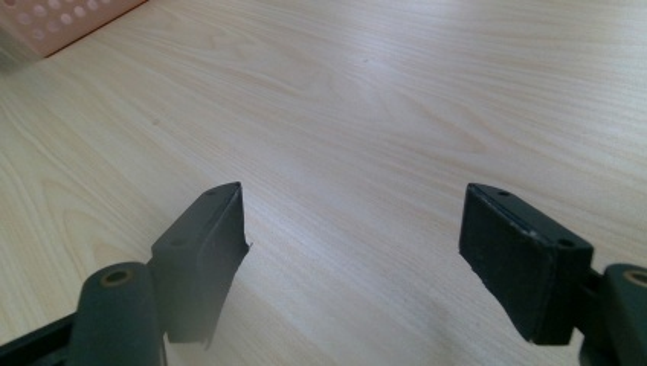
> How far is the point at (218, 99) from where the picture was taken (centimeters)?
25.0 cm
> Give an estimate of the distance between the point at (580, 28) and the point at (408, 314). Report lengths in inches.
9.2 in
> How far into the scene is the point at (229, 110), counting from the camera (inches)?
9.5 in
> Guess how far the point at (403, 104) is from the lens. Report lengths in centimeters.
21.4 cm
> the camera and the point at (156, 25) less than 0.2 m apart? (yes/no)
no
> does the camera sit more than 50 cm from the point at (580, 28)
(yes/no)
no
